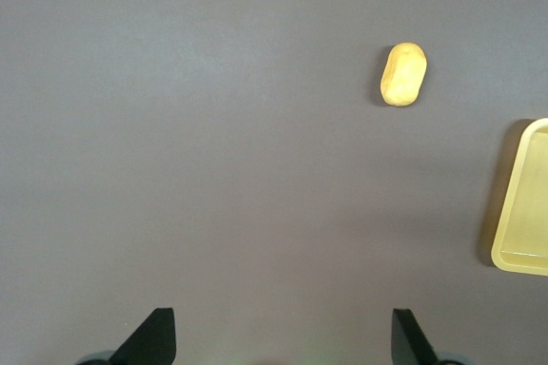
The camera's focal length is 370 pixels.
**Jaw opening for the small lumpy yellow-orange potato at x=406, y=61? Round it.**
About 6 centimeters across.

